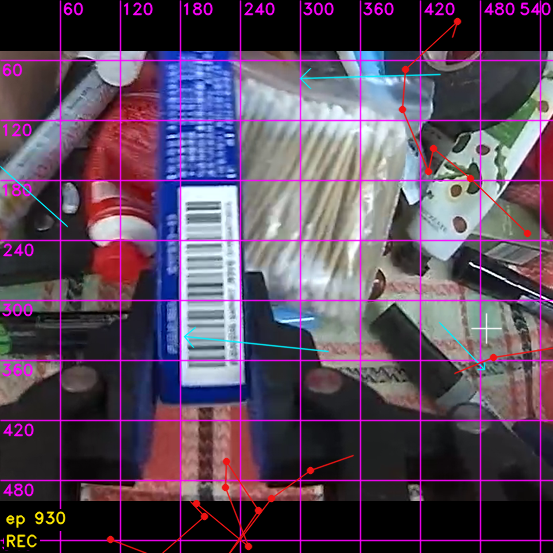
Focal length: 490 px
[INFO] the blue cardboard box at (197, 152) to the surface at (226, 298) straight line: 3.4 centimeters
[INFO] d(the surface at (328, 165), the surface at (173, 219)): 7.5 centimeters
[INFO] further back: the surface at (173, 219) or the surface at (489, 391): the surface at (489, 391)
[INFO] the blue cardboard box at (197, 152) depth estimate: 10.6 centimeters
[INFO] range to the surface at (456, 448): 7.2 centimeters
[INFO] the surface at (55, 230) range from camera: 15.8 centimeters
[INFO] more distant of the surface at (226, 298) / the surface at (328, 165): the surface at (328, 165)
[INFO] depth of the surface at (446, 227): 19.4 centimeters
